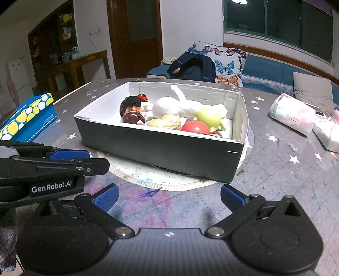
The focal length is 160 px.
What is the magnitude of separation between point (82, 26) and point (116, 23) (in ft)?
2.403

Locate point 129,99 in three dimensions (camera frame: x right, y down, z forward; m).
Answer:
(-0.082, -0.097, 0.304)

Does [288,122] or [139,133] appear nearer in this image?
[139,133]

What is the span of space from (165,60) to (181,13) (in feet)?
2.585

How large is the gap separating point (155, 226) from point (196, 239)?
0.133 meters

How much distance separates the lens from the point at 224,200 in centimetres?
12.5

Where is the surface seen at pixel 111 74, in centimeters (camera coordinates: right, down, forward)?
(-98.3, -122.0, 231.6)

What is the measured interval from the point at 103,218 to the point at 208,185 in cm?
17.1

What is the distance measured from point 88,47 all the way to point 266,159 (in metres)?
2.976

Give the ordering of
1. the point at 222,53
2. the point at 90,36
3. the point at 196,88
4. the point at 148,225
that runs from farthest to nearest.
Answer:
the point at 90,36 → the point at 222,53 → the point at 196,88 → the point at 148,225

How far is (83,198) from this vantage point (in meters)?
0.081

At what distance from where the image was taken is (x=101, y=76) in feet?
7.842

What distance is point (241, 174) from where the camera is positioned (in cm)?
22.2

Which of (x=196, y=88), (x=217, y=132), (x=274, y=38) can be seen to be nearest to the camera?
(x=217, y=132)

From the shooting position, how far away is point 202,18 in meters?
1.409

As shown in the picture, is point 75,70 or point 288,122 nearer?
point 288,122

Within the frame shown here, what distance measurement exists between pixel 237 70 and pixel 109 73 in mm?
2004

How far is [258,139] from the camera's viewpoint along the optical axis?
0.929 feet

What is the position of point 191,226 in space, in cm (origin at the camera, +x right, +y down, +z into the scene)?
(2.5, 9.2, 16.7)

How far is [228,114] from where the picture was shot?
12.99 inches

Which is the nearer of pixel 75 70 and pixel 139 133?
pixel 139 133

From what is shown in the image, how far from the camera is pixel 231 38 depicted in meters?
1.750

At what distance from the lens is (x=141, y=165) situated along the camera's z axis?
250 mm
